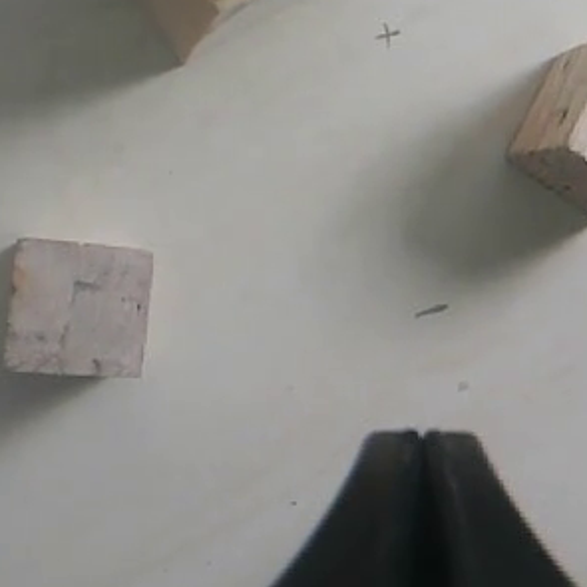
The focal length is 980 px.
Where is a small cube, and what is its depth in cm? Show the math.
Pixel: (80, 297)
Opposite edges: (73, 375), (85, 245)
Size in the image = √((85 - 73)² + (375 - 245)²) = 131 px
Actual size ≈ 3.9 cm
Depth = focal length × actual size / size in the image = 980 × 3.9 / 131 = 29.2 cm
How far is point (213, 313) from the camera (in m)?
0.34
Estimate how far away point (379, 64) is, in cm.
36.5
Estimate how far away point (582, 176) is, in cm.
35.6
